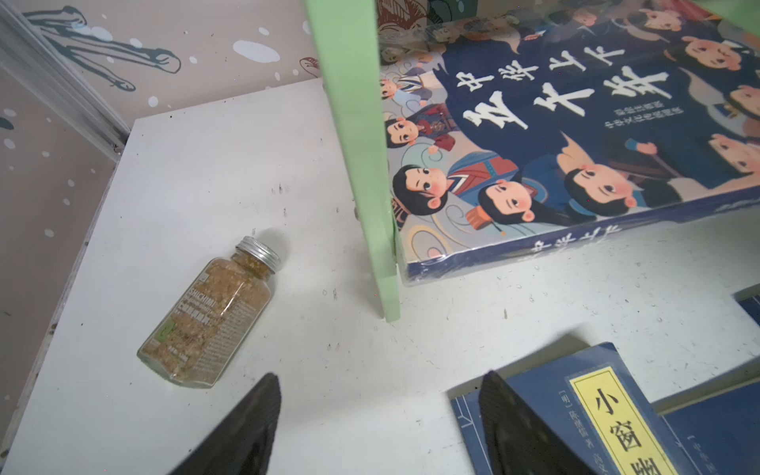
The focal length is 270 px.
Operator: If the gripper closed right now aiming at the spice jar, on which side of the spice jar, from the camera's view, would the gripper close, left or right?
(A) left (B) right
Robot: B
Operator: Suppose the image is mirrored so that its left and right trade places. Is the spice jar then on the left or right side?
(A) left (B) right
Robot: B
